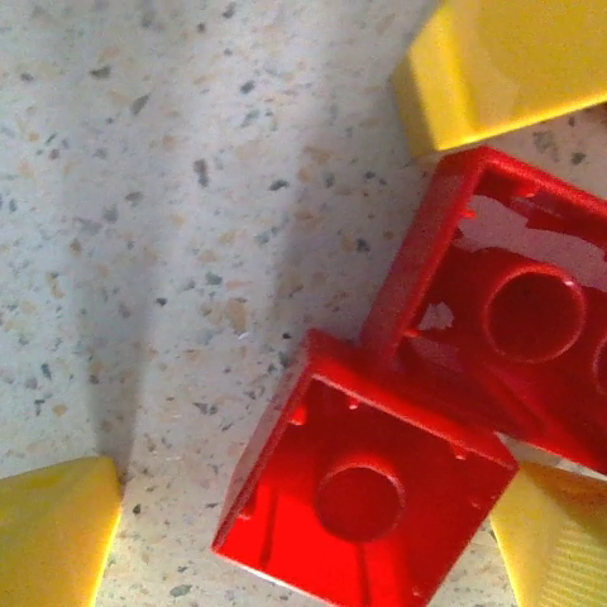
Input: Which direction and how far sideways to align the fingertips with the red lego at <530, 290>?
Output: right 3 centimeters
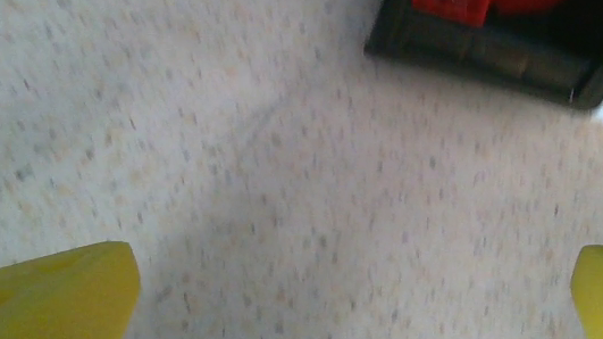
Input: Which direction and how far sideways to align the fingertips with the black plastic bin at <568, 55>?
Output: right 10 centimeters
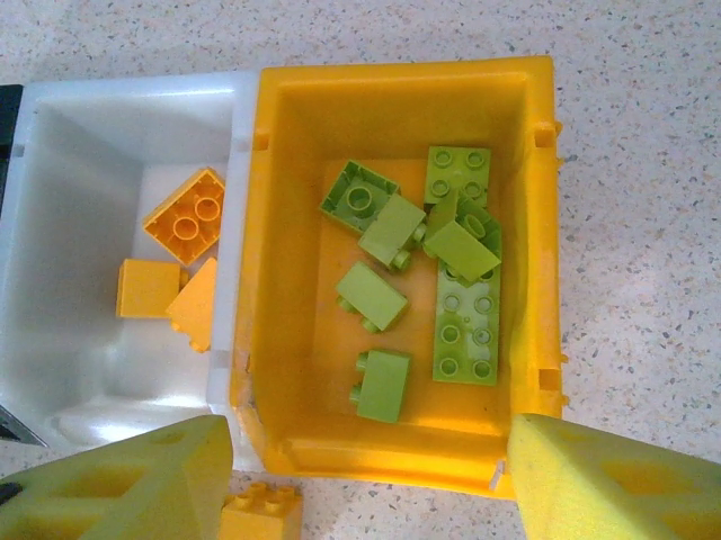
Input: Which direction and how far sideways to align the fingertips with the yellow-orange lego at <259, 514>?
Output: left 5 centimeters
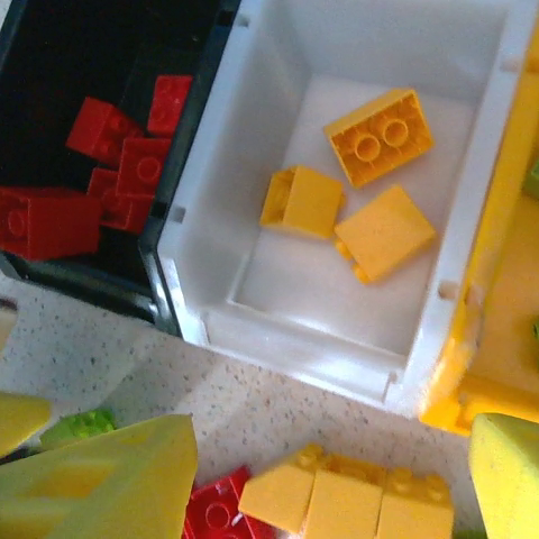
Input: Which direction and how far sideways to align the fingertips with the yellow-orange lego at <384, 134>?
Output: right 3 centimeters
